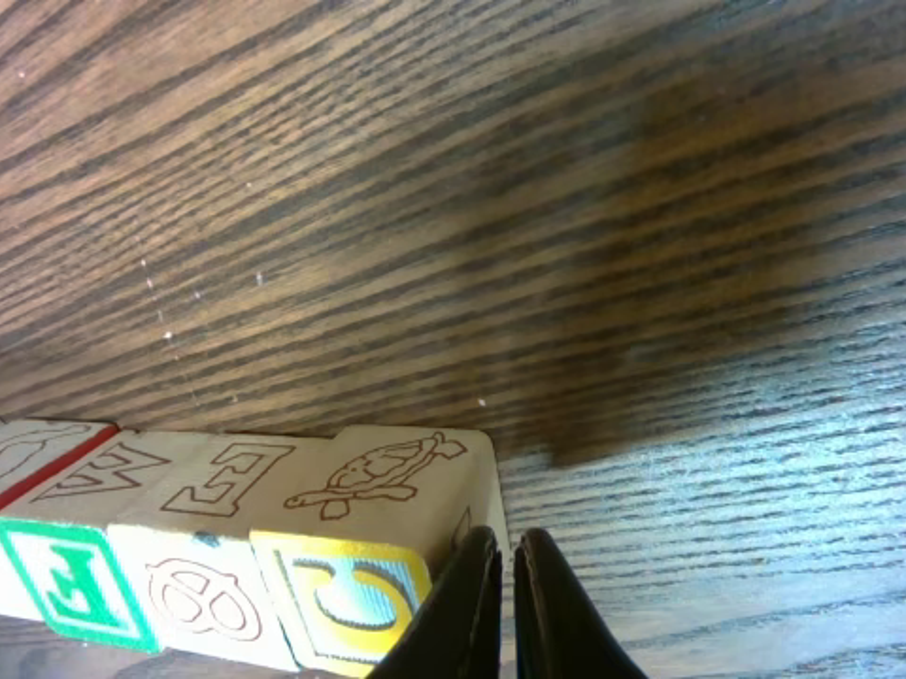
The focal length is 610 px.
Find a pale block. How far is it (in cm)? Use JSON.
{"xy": [53, 521], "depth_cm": 10.6}
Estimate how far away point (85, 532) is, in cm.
10.3
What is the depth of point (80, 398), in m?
0.138
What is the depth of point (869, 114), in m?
0.074
